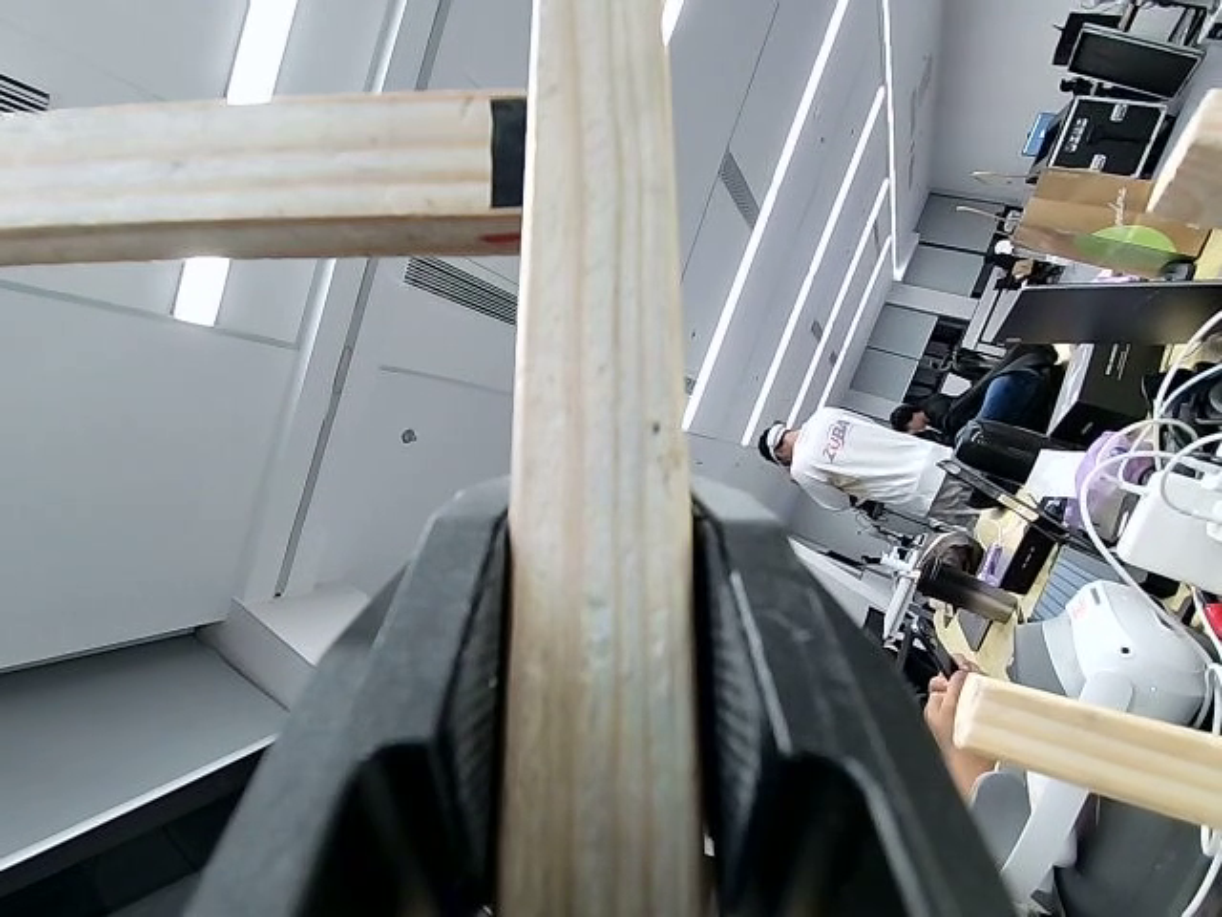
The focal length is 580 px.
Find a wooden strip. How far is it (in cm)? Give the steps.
Location: (340, 176)
Edges: (257, 106), (261, 257)
Span in the image = √((261 - 257)² + (257 - 106)²) = 151 px
Actual span ≈ 2.5 cm
Distance from the camera = focal length · actual span / span in the image = 580 · 2.5 / 151 = 9.6 cm
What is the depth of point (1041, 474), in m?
0.902
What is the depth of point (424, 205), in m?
0.090
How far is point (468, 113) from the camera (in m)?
0.096
